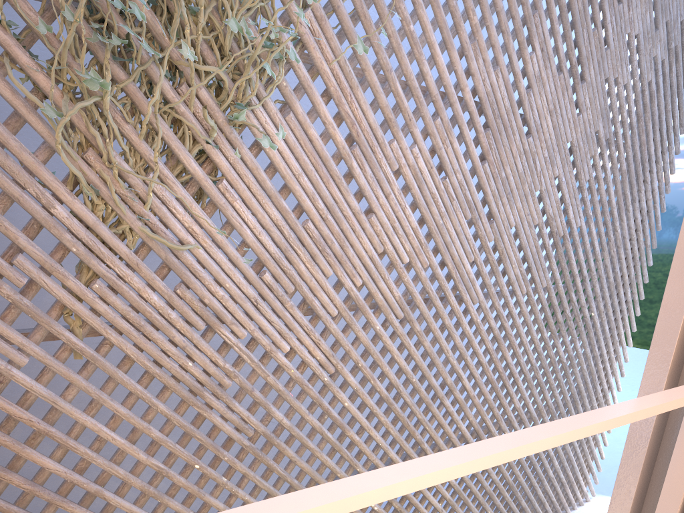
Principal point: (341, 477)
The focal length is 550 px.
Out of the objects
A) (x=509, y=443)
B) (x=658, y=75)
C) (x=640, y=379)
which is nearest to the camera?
(x=509, y=443)

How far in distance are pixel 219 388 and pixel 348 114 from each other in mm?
998

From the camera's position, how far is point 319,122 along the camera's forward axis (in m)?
3.12

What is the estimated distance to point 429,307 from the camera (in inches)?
98.0

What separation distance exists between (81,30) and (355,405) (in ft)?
9.46

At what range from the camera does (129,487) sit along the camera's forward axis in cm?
179

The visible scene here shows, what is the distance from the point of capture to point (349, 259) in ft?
6.65

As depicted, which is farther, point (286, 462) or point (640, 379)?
point (640, 379)

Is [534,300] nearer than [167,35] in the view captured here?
No

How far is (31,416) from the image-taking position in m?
1.46

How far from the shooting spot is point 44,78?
1.25 meters

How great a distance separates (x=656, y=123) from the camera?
3.22 metres

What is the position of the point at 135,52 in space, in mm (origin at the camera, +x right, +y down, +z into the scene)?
(-494, -1019, 1318)

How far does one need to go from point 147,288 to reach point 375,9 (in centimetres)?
269

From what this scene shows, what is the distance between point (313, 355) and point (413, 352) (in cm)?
56

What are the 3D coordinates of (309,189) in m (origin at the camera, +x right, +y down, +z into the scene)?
(-0.11, -0.95, 1.81)

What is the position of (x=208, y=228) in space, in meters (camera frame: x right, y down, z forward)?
(-0.39, -0.73, 1.62)

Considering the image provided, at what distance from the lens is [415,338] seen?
413 cm

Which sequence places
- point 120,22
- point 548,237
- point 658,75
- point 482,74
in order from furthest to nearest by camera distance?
point 658,75, point 548,237, point 482,74, point 120,22

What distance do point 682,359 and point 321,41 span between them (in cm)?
175

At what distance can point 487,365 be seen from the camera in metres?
2.85

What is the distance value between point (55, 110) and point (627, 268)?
144 inches

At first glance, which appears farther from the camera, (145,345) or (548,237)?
(548,237)
